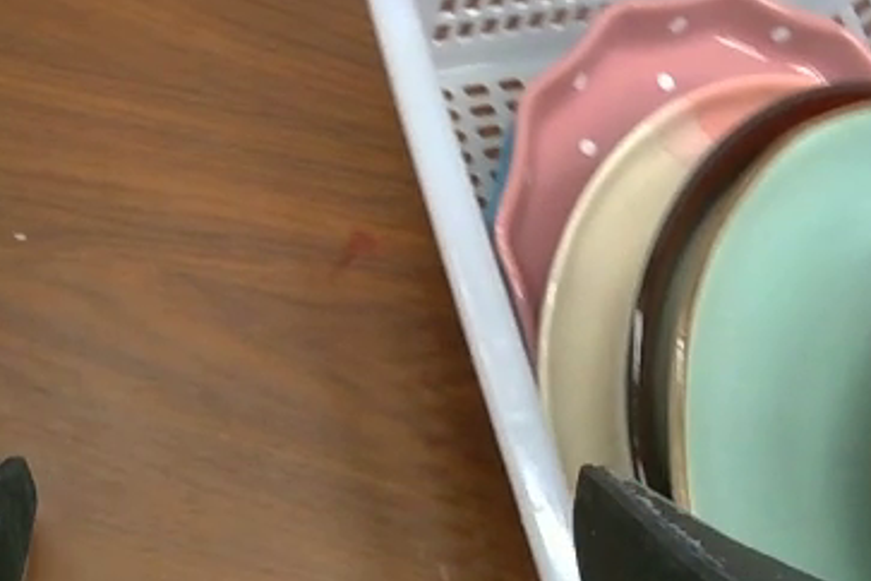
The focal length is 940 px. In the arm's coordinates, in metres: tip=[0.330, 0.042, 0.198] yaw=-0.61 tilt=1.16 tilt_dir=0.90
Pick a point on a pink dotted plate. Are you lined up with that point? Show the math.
Pink dotted plate: at (649, 51)
Spot straight below the gripper: (243, 569)
Offset right in the picture ≈ 0.141 m
Offset up in the picture ≈ 0.185 m
Picture right, in the arm's axes = (cos(yaw), sin(yaw)) = (cos(-0.61), sin(-0.61)) = (0.820, -0.573)
Picture up, in the arm's axes = (-sin(yaw), cos(yaw)) = (0.573, 0.820)
Move = offset right * picture right + offset up * picture up = 0.141 * (0.820, -0.573) + 0.185 * (0.573, 0.820) = (0.222, 0.071) m
Target = tip + move = (0.330, 0.042) + (0.222, 0.071) = (0.552, 0.113) m
Length of the move = sqrt(0.222^2 + 0.071^2) = 0.233 m
Lined up (within 0.02 m)? 0.233 >= 0.02, so no
